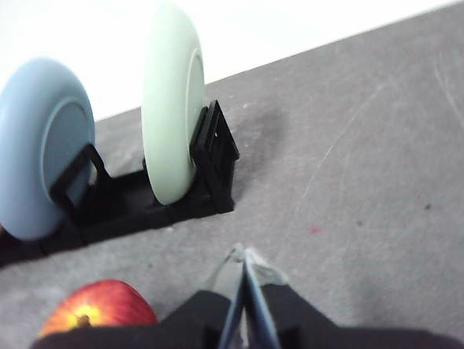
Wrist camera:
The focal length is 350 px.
Which half of the photo could you skip when looking for the apple, left or right?

Right.

Which side of the photo is the apple on, left or right?

Left.

Suppose the right side of the image were blacked out. Would the part of the black rack at (x=120, y=205) be hidden?

No.

Which edge of the photo, right or left, is the black rack at (x=120, y=205) nearer to?

Left.

If air were blown at the blue plate at (x=42, y=124) from the photo's middle outward, which way would the blue plate at (x=42, y=124) be pushed, left or right?

Left.

